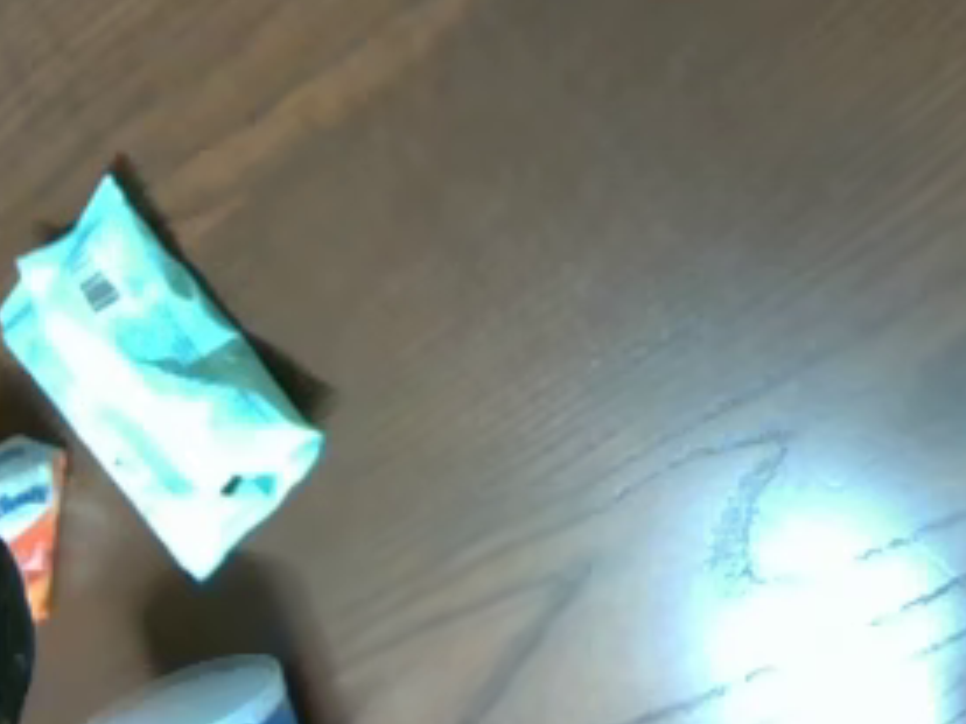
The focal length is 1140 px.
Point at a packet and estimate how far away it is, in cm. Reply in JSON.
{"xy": [152, 375], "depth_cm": 41.0}
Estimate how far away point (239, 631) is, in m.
0.445
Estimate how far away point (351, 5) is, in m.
0.400
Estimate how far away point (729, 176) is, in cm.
37.9
